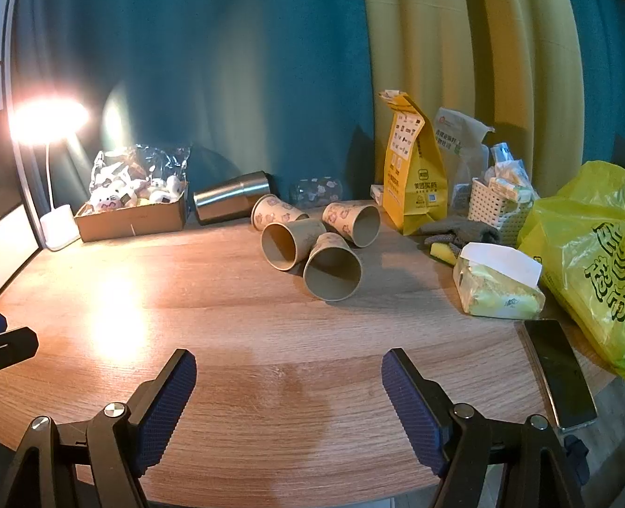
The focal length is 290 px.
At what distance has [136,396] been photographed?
0.073 m

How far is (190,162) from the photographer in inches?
23.43

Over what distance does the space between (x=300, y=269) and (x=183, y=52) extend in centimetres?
50.9

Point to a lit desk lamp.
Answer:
[48, 118]

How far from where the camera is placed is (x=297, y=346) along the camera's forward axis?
0.299 meters

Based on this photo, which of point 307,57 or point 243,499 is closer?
point 243,499

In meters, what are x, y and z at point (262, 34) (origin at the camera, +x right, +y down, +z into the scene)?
(-0.090, -0.455, 0.461)

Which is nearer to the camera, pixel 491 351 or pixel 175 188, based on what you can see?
pixel 491 351

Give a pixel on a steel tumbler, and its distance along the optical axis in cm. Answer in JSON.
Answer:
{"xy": [232, 197], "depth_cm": 54.7}

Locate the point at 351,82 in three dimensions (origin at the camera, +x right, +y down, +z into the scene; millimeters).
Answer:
(94, -381, 558)

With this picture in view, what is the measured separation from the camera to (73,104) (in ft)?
1.323

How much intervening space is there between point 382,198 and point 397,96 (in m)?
0.265

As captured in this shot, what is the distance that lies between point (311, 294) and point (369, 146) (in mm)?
441

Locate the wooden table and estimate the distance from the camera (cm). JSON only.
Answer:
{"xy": [223, 323], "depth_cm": 32.5}

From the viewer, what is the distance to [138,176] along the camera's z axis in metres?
0.520

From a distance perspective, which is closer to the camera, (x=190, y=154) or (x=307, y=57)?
(x=307, y=57)

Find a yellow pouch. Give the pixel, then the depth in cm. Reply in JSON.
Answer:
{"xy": [412, 178], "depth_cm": 47.7}

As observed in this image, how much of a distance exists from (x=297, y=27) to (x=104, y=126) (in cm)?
46.7

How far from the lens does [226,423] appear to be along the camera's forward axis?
0.213 metres

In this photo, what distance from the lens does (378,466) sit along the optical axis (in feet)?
0.597

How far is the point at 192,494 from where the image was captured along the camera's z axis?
0.151 metres
